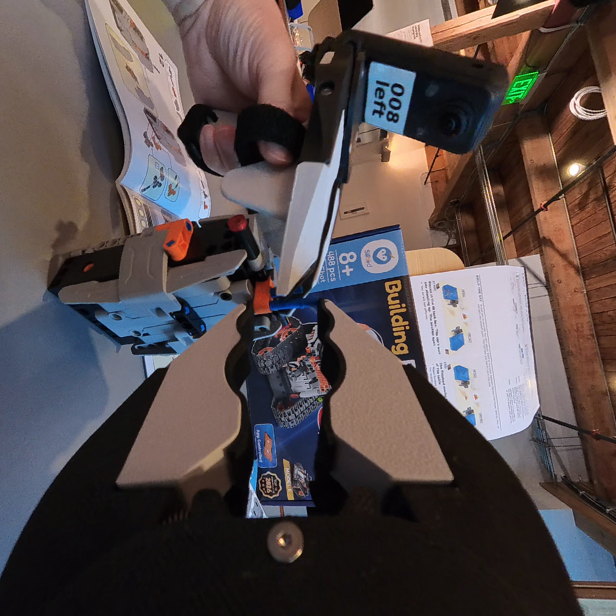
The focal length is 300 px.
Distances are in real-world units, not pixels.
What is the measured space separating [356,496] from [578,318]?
187.64 inches

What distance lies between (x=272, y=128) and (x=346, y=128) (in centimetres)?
5.0

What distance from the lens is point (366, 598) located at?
0.042 meters

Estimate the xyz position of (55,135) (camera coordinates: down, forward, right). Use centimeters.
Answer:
(-10.0, 17.6, -14.8)

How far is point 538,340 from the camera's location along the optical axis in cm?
424.9

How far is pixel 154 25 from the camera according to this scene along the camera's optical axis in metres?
0.320

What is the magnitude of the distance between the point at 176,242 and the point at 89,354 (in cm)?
9.2

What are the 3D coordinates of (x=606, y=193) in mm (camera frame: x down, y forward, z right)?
(-1130, 3347, 2963)

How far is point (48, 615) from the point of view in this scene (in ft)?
0.122

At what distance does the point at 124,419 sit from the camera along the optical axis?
72mm

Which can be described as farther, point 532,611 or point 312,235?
point 312,235

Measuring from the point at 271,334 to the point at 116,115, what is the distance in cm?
21.7

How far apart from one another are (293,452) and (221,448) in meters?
0.331

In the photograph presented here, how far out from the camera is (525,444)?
4112mm

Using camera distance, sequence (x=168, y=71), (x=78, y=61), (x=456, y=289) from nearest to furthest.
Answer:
(x=78, y=61) → (x=168, y=71) → (x=456, y=289)

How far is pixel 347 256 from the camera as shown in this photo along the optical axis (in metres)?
0.397

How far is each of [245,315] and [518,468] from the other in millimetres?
5322

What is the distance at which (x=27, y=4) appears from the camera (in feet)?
0.574

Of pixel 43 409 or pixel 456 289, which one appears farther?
pixel 456 289

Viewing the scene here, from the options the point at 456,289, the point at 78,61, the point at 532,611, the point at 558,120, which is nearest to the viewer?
the point at 532,611

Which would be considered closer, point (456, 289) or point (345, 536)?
point (345, 536)

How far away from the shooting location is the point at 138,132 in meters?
0.228

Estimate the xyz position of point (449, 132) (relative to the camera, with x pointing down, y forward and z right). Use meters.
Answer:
(-0.109, 0.207, 0.087)
